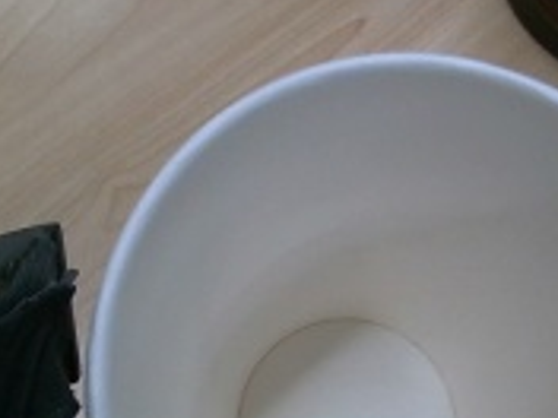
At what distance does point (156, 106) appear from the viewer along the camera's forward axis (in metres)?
0.227

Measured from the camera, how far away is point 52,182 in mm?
216

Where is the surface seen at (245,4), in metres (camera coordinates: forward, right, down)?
(0.244, -0.011, -0.071)

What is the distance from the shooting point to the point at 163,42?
0.777 ft

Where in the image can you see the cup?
[416, 334]

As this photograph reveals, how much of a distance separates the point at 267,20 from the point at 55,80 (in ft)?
0.239

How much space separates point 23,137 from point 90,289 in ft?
0.180

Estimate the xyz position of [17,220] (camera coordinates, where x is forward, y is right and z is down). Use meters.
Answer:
(0.211, -0.076, 0.004)

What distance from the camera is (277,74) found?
0.763ft

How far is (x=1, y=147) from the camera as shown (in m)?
0.220

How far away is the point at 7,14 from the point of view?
24.0cm

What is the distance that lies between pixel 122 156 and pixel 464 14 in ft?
0.423

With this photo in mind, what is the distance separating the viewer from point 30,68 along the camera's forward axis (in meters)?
0.232

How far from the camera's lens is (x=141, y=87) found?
229 mm
